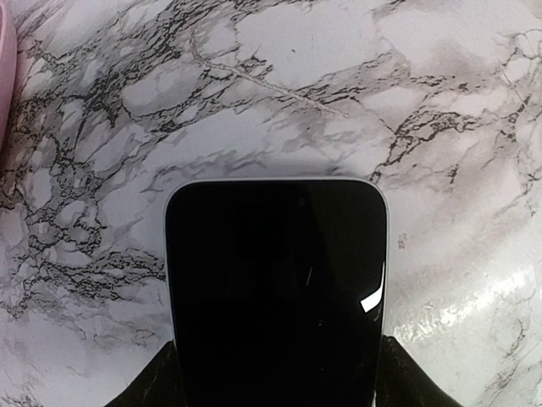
<question>how much behind the spot at (177, 225) is the spot at (123, 36)
(in millimeters) Answer in a sentence.</question>
<answer>It's 22 mm deeper.</answer>
<question>What's the z-distance of the spot at (35, 137) from the camera, in millimeters? Tell me briefly.</question>
<answer>Around 121 mm.</answer>
<question>Between the spot at (488, 162) and the spot at (177, 225), how far is it, in millimeters? Answer in a sentence.</question>
<answer>That's roughly 117 mm.</answer>
<question>In terms of distance to the camera, which is greater: the spot at (488, 162) or the spot at (118, 179)? Answer in a sentence.</question>
<answer>The spot at (118, 179) lies farther out.</answer>
